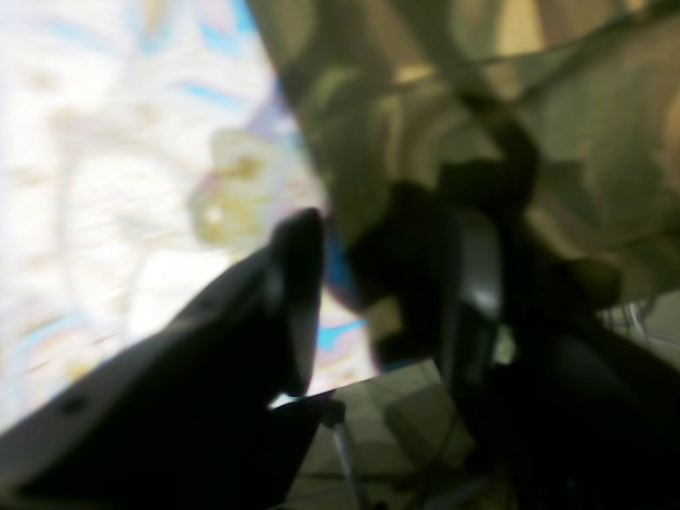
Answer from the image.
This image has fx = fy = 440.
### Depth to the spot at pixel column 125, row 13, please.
About 13.7 cm from the camera.

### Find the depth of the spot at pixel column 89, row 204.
That's 16.7 cm.

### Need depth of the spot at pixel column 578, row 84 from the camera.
The depth is 10.8 cm.

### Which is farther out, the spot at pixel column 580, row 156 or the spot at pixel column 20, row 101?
The spot at pixel column 20, row 101 is the farther one.

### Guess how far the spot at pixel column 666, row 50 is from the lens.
Around 10.0 cm.

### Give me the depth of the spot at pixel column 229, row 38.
Roughly 13.2 cm.

